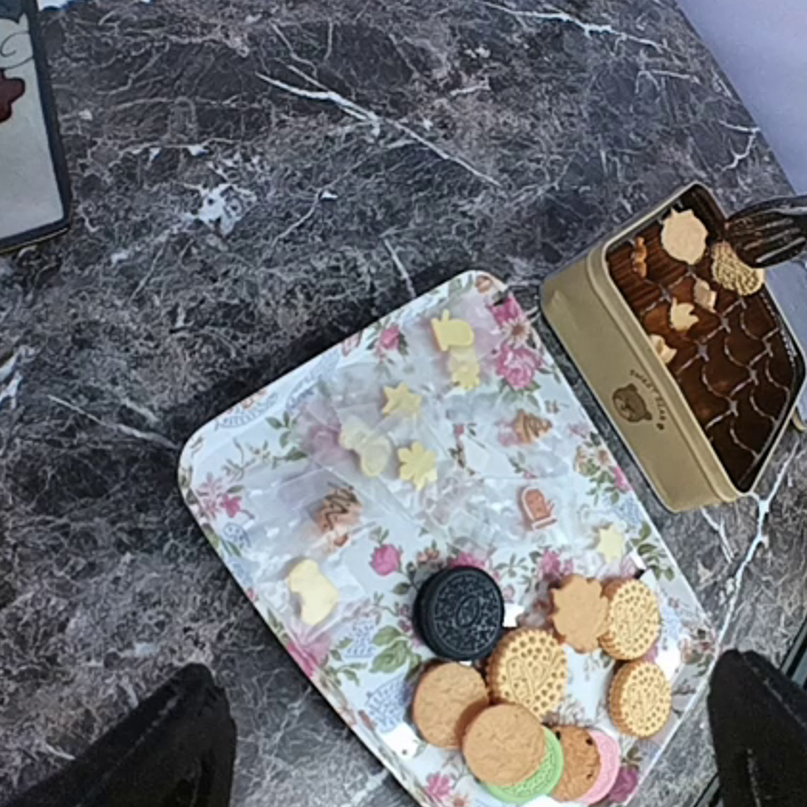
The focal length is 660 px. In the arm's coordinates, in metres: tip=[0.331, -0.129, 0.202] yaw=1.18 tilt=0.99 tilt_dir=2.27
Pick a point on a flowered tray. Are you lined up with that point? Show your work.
Flowered tray: pixel (265, 464)
Where the gripper would land if lowered vertically: (206, 646)
Error right in the image ≈ 0.020 m
Error up in the image ≈ 0.080 m
Image right, in the arm's axes = (cos(yaw), sin(yaw)) = (cos(1.18), sin(1.18)) = (0.381, 0.925)
Image up, in the arm's axes = (-sin(yaw), cos(yaw)) = (-0.925, 0.381)
Move = error right * image right + error up * image up = 0.020 * (0.381, 0.925) + 0.080 * (-0.925, 0.381) = (-0.066, 0.049) m
New position = tip + move = (0.331, -0.129) + (-0.066, 0.049) = (0.265, -0.080) m
Length of the move = sqrt((-0.066)^2 + 0.049^2) = 0.082 m
Lined up (within 0.02 m)? 0.082 >= 0.02, so no
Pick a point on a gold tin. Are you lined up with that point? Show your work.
Gold tin: pixel (587, 311)
Where the gripper would land if lowered vertically: (206, 646)
Error right in the image ≈ 0.193 m
Error up in the image ≈ 0.188 m
Image right, in the arm's axes = (cos(yaw), sin(yaw)) = (cos(1.18), sin(1.18)) = (0.381, 0.925)
Image up, in the arm's axes = (-sin(yaw), cos(yaw)) = (-0.925, 0.381)
Move = error right * image right + error up * image up = 0.193 * (0.381, 0.925) + 0.188 * (-0.925, 0.381) = (-0.100, 0.250) m
New position = tip + move = (0.331, -0.129) + (-0.100, 0.250) = (0.231, 0.121) m
Length of the move = sqrt((-0.100)^2 + 0.250^2) = 0.269 m
Lined up (within 0.02 m)? 0.269 >= 0.02, so no
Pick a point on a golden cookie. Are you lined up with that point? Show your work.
Golden cookie: pixel (635, 622)
Where the gripper would land if lowered vertically: (206, 646)
Error right in the image ≈ 0.235 m
Error up in the image ≈ 0.010 m
Image right, in the arm's axes = (cos(yaw), sin(yaw)) = (cos(1.18), sin(1.18)) = (0.381, 0.925)
Image up, in the arm's axes = (-sin(yaw), cos(yaw)) = (-0.925, 0.381)
Move = error right * image right + error up * image up = 0.235 * (0.381, 0.925) + 0.010 * (-0.925, 0.381) = (0.080, 0.221) m
New position = tip + move = (0.331, -0.129) + (0.080, 0.221) = (0.411, 0.092) m
Length of the move = sqrt(0.080^2 + 0.221^2) = 0.235 m
Lined up (within 0.02 m)? 0.235 >= 0.02, so no
